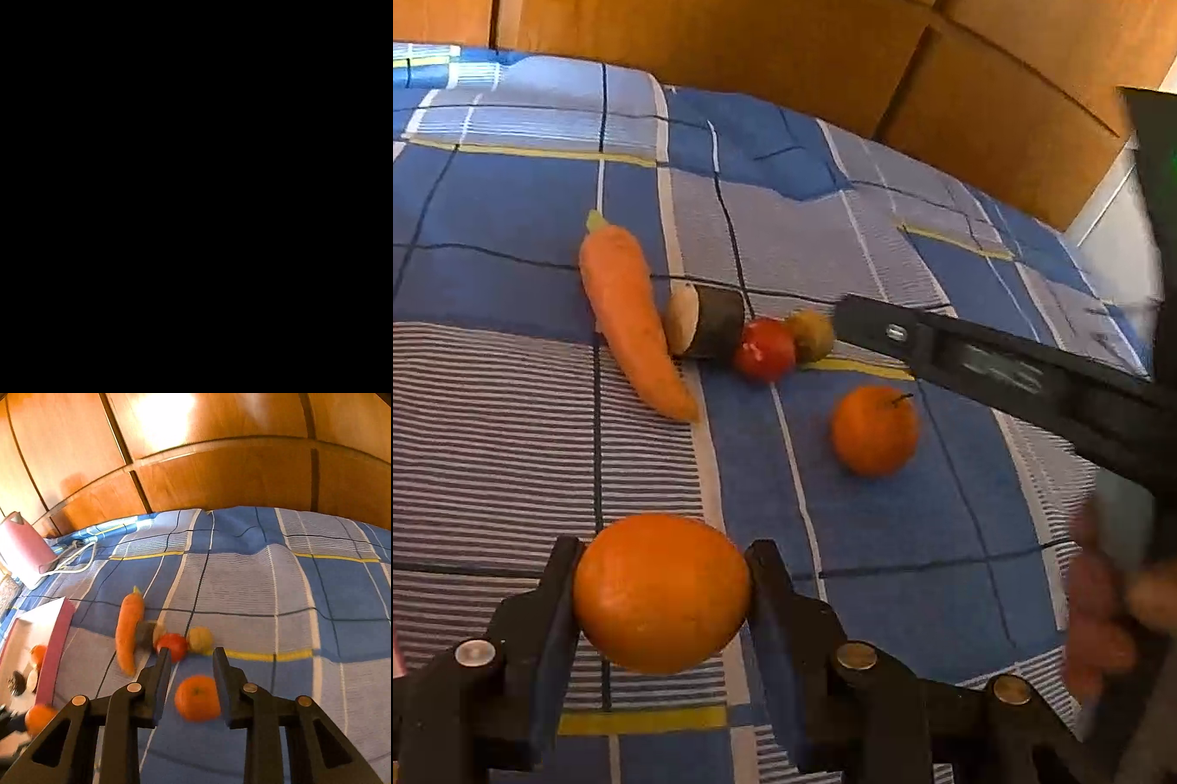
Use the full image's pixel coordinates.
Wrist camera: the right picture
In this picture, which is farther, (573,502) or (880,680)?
(573,502)

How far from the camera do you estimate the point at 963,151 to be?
0.563 meters

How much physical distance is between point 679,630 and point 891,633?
12.5cm

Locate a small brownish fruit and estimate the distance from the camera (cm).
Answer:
[810,334], 25.0 cm

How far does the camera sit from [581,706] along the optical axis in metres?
0.126

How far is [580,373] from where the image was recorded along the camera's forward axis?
0.202 m

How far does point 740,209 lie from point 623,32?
0.731ft

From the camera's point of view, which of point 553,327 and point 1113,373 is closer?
point 1113,373

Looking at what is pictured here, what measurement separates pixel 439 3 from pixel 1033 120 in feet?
2.091

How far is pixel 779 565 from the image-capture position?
109 mm

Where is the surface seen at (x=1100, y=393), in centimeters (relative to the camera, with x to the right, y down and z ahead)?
(7.2, 0.0, 10.5)

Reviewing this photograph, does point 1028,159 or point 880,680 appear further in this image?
point 1028,159

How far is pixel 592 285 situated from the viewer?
21.3 centimetres

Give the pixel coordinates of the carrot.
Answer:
[638, 329]

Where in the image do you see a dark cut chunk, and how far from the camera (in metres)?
(707, 329), 0.217 metres

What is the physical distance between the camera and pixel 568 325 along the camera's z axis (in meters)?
0.216

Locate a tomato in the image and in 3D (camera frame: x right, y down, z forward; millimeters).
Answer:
[765, 352], at (-8, -17, 230)

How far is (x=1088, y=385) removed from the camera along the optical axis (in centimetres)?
10.7

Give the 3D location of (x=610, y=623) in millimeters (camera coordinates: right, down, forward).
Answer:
(-31, 43, 87)

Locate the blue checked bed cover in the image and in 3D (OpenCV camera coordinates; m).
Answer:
(495, 416), at (-0.105, 0.009, 0.173)

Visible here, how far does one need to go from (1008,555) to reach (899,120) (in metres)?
0.460

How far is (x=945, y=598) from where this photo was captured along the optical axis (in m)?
0.208
